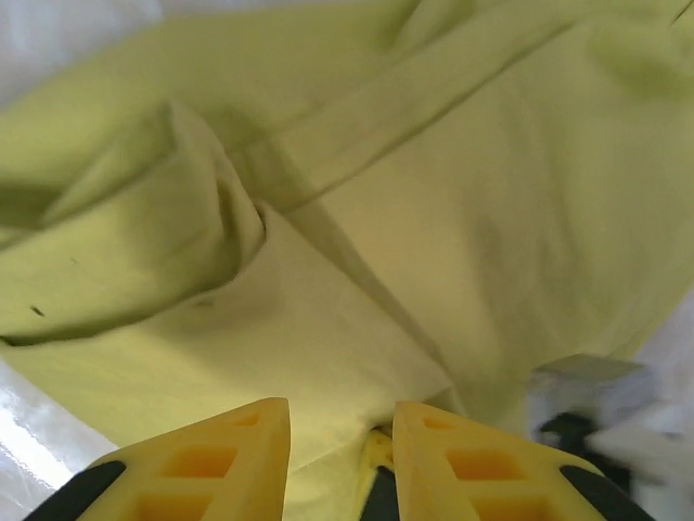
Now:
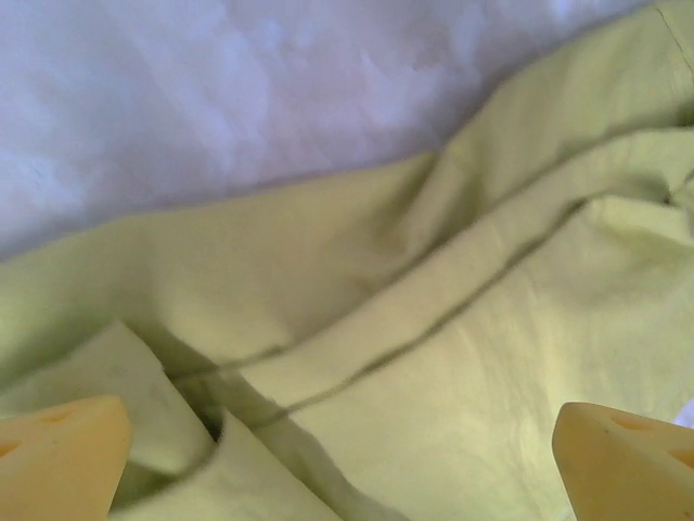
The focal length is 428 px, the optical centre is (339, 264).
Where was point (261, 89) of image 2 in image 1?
out of view
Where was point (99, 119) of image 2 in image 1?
out of view
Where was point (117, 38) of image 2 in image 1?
out of view
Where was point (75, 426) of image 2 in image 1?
on the gripper
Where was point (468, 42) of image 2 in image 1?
out of view
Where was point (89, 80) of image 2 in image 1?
out of view
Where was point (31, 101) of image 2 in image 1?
out of view
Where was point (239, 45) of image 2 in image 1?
out of view
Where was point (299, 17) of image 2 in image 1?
out of view
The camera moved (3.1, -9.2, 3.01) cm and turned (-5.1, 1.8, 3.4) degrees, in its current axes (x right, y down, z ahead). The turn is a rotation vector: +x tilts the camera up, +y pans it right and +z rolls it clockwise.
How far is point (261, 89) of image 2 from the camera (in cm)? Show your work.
In image 1: out of view, so can't triangulate
Depth by eye ≈ 14.6 cm
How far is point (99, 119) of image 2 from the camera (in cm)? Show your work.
In image 1: out of view, so can't triangulate
Depth by eye ≈ 12.8 cm
